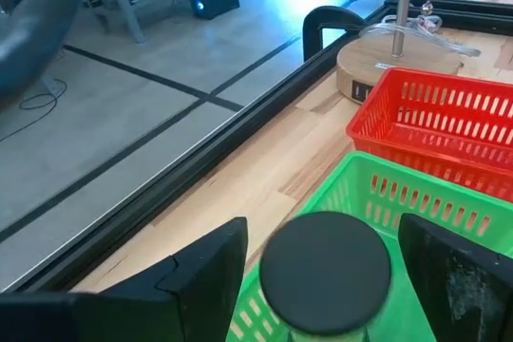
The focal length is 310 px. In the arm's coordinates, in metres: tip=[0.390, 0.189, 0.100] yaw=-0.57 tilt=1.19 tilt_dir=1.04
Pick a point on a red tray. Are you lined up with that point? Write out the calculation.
Red tray: at (473, 128)
Where the gripper would land if lowered vertically: (334, 340)
Error right in the picture ≈ 0.142 m
Error up in the picture ≈ 0.171 m
Picture right, in the arm's axes = (cos(yaw), sin(yaw)) = (cos(-0.57), sin(-0.57)) = (0.842, -0.540)
Picture up, in the arm's axes = (-sin(yaw), cos(yaw)) = (0.540, 0.842)
Move = error right × picture right + error up × picture up = 0.142 × (0.842, -0.540) + 0.171 × (0.540, 0.842) = (0.212, 0.067) m
Target = tip + move = (0.390, 0.189) + (0.212, 0.067) = (0.602, 0.256) m
Distance to move = √(0.212² + 0.067²) = 0.222 m
Lined up (within 0.02 m)? 0.222 ≥ 0.02, so no
